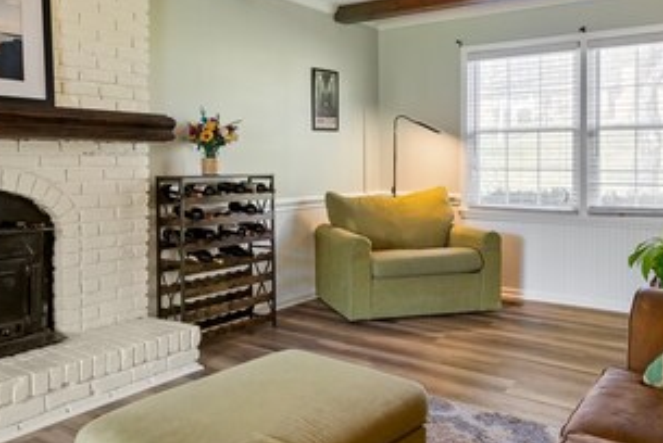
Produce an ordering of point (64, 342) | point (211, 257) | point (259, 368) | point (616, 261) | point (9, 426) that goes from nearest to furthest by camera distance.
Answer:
point (259, 368) → point (9, 426) → point (64, 342) → point (211, 257) → point (616, 261)

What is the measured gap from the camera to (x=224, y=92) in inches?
171

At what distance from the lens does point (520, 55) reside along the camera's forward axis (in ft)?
16.9

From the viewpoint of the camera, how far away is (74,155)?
131 inches

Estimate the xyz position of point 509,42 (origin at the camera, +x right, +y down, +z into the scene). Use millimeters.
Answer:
(1444, -1466, 5149)

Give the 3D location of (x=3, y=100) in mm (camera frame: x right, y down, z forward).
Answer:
(-1564, -578, 2980)

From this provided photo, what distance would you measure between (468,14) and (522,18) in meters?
0.46

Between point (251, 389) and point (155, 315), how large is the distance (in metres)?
2.22

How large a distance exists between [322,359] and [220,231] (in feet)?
6.69

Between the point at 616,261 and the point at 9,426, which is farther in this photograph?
the point at 616,261

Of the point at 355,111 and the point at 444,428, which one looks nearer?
the point at 444,428

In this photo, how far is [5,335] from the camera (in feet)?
10.1

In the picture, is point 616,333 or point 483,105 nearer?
point 616,333

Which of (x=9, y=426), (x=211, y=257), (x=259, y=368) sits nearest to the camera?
(x=259, y=368)

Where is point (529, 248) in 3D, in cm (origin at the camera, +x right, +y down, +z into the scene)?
(157, 20, 520)

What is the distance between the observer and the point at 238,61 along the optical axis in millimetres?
4438

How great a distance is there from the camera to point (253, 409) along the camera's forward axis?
1761mm

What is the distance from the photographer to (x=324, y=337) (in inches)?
163

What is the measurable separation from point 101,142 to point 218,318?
1358mm

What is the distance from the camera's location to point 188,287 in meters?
3.84

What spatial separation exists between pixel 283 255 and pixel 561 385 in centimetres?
230

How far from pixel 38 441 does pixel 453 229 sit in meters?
3.25

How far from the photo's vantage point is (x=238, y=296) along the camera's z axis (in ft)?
13.8
